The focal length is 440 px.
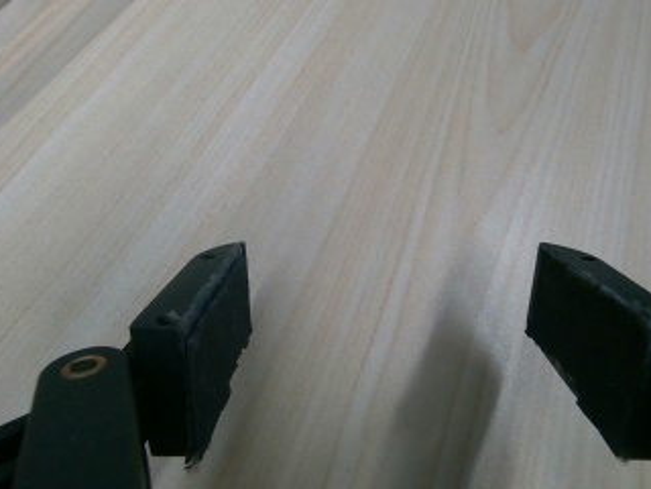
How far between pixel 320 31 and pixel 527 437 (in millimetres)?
141

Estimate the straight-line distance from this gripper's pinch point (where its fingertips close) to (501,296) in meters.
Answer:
0.034

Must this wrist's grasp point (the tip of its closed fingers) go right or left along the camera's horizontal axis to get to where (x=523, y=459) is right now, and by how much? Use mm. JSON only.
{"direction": "right", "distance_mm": 31}

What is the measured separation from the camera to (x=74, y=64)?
139mm

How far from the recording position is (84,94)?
0.135 m

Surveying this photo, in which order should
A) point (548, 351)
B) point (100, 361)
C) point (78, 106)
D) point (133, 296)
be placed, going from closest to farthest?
1. point (100, 361)
2. point (548, 351)
3. point (133, 296)
4. point (78, 106)

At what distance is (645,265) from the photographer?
0.417 feet

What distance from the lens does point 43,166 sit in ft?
0.407

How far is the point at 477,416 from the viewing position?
0.106 meters

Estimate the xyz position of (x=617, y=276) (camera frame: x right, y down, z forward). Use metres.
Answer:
(0.053, 0.006, 0.077)

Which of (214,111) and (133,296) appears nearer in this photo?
(133,296)

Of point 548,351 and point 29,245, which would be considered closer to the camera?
point 548,351

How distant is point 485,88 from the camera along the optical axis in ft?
0.496

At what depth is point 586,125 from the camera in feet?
0.487

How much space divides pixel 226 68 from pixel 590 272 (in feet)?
0.396

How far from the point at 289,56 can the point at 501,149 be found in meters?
0.077

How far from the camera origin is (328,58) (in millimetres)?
150

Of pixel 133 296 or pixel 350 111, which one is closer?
pixel 133 296

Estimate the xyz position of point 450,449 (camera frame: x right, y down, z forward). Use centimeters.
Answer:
(3.0, 4.9, 10.3)

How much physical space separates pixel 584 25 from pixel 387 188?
0.389ft

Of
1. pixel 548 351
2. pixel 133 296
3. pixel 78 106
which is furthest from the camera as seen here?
pixel 78 106

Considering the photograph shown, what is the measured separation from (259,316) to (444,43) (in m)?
0.119

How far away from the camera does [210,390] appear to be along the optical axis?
0.241 feet

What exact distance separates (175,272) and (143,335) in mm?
52

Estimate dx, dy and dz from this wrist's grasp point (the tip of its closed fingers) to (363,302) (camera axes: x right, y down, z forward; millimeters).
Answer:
(-7, 8, 3)

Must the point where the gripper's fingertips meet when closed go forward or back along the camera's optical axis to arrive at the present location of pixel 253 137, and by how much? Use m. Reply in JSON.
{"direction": "forward", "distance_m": 0.021}

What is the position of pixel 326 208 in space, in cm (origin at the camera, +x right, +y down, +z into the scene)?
(0.1, -1.0, 12.6)
